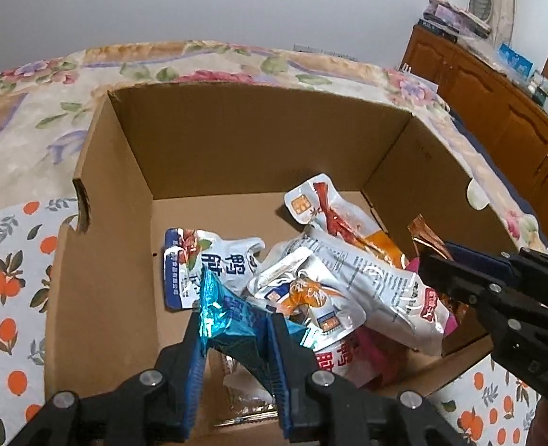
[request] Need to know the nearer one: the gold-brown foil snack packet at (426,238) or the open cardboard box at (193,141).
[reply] gold-brown foil snack packet
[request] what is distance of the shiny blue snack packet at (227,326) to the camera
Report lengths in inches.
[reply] 4.1
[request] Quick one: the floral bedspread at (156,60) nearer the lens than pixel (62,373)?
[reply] Nope
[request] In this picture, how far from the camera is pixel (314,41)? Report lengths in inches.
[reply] 57.1
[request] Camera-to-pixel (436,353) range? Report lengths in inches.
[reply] 7.5
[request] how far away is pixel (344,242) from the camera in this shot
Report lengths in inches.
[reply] 10.5
